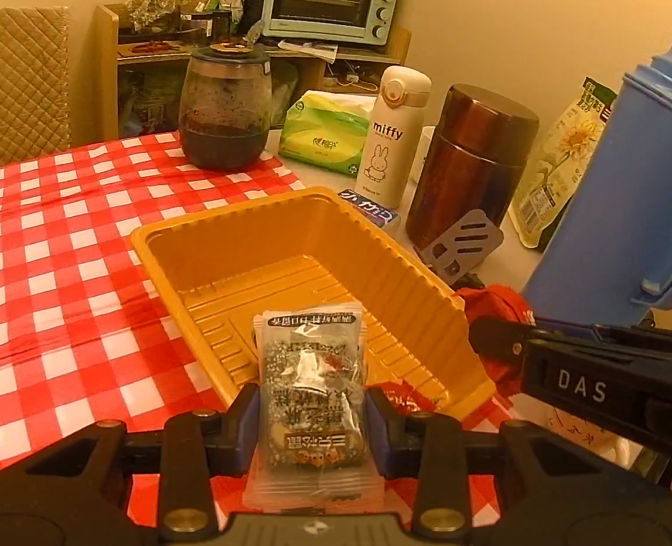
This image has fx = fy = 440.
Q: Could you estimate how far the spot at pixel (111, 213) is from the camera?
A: Roughly 0.453 meters from the viewpoint.
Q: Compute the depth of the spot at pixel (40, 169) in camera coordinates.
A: The spot at pixel (40, 169) sits about 0.506 meters away.
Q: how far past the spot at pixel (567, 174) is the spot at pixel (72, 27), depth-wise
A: Roughly 0.424 meters.
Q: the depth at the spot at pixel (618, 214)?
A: Maybe 0.306 meters.
